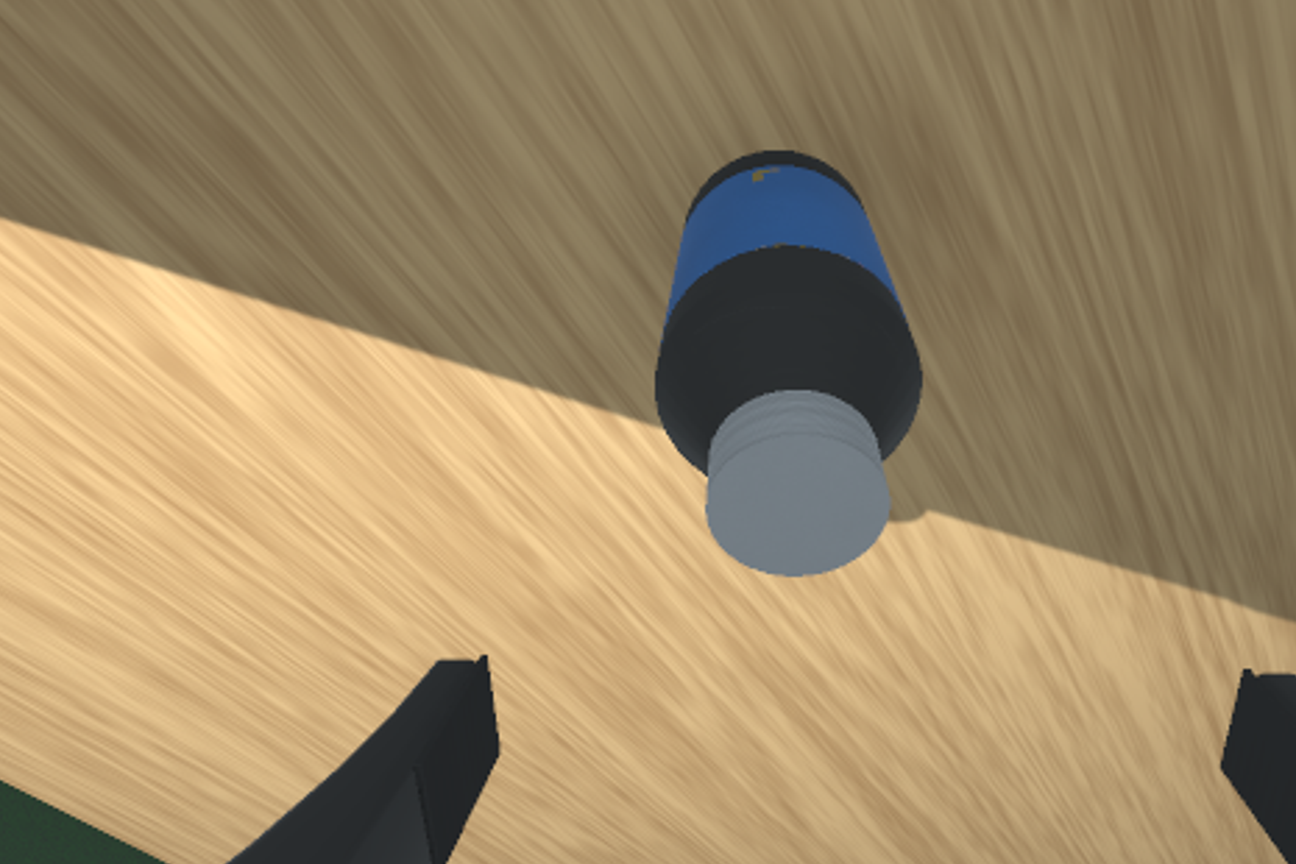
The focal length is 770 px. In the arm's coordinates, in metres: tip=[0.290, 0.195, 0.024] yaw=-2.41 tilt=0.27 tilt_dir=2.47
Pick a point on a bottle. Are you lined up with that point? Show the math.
Bottle: pixel (787, 363)
Going straight down, the gripper lands at: (835, 551)
Offset right in the picture ≈ -0.007 m
Offset up in the picture ≈ 0.025 m
Picture right, in the arm's axes = (cos(yaw), sin(yaw)) = (cos(-2.41), sin(-2.41)) = (-0.744, -0.668)
Picture up, in the arm's axes = (-sin(yaw), cos(yaw)) = (0.668, -0.744)
Move = offset right × picture right + offset up × picture up = -0.007 × (-0.744, -0.668) + 0.025 × (0.668, -0.744) = (0.022, -0.014) m
New position = tip + move = (0.290, 0.195) + (0.022, -0.014) = (0.312, 0.181) m
Distance to move = √(0.022² + (-0.014)²) = 0.026 m
Lined up (within 0.02 m)? 0.026 ≥ 0.02, so no
